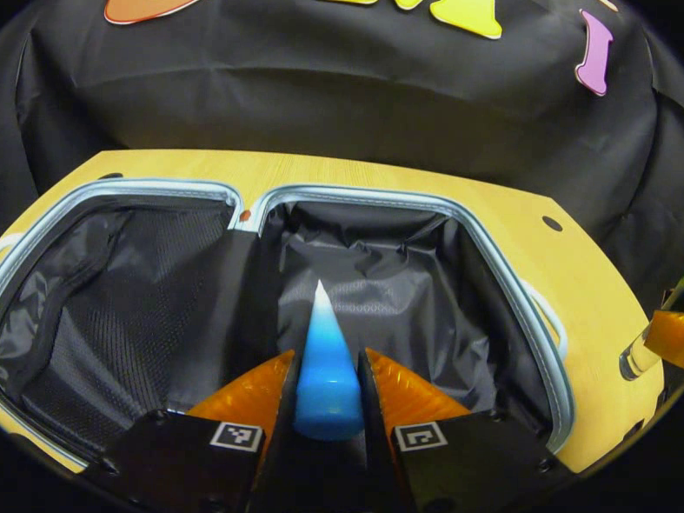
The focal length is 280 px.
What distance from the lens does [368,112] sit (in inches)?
15.51

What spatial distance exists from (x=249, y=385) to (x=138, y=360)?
8.8cm

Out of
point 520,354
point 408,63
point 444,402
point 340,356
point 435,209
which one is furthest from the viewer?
point 408,63

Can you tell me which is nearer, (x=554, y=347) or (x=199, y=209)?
(x=554, y=347)

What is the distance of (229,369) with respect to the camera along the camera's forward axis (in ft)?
0.38

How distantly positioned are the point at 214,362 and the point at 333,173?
1.241ft

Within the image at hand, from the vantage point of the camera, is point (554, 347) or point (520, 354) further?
point (520, 354)

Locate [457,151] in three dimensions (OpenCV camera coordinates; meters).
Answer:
(0.222, -0.222, 0.457)

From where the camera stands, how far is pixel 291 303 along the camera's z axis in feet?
0.73

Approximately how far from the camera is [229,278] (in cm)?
15.8

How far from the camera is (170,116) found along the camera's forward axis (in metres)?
0.36

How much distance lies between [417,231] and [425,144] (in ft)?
0.87

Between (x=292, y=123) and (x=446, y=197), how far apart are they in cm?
29.4

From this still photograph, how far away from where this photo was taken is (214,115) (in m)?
0.37

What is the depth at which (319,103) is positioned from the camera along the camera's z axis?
37.8 centimetres

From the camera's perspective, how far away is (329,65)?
32.7 centimetres

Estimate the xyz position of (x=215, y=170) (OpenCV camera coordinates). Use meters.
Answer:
(-0.197, -0.148, 0.376)
